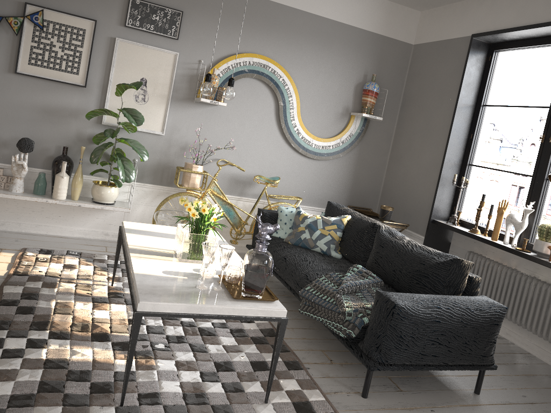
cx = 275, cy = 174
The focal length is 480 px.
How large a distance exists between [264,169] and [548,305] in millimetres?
2827

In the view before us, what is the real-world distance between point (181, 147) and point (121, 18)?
1.31 metres

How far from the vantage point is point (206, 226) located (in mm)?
2792

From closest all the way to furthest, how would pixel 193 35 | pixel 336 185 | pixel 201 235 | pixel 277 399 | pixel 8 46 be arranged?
1. pixel 277 399
2. pixel 201 235
3. pixel 8 46
4. pixel 193 35
5. pixel 336 185

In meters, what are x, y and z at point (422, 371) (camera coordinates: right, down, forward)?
(0.96, 1.29, 3.10)

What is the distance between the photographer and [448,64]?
4.87 m

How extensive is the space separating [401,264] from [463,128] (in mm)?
2013

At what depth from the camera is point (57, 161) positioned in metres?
4.19

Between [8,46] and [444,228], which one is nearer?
[8,46]

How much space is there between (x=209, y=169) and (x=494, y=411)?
10.5ft

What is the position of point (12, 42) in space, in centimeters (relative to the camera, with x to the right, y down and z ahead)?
(-226, -113, 408)

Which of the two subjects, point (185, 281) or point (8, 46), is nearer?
point (185, 281)

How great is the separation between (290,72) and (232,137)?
3.03 feet

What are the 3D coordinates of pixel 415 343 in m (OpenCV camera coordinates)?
(0.76, 0.92, 2.59)

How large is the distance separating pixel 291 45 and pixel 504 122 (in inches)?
1708

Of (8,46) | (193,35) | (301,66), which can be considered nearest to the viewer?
(8,46)

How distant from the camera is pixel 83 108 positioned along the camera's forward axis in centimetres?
436

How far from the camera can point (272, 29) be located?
4.86m

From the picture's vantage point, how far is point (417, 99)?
17.2ft

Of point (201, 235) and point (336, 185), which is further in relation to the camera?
point (336, 185)

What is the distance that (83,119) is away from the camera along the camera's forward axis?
437 centimetres

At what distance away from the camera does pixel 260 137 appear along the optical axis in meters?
4.99

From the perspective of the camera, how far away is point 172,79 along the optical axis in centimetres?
457
